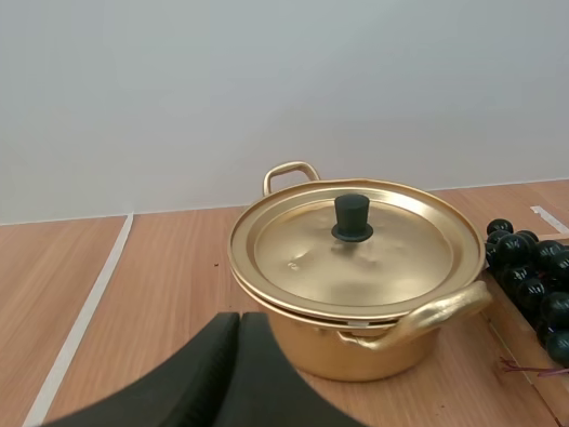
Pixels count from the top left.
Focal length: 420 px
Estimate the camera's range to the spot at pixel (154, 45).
Approx. 40.6 centimetres.

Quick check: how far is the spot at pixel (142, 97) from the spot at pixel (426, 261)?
Approx. 32.4 centimetres.

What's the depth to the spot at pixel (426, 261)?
Approx. 26.3 centimetres.

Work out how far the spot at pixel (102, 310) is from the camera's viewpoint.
Approx. 34.8 centimetres.

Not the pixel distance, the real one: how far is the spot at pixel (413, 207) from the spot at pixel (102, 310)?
Approx. 26.8 centimetres.

